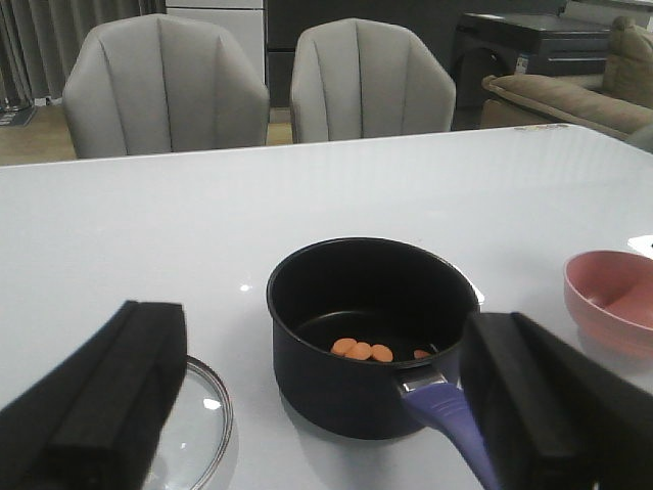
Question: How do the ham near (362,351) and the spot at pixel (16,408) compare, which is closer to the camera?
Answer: the spot at pixel (16,408)

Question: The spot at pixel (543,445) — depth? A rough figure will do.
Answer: 76 mm

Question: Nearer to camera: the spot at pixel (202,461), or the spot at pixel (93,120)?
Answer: the spot at pixel (202,461)

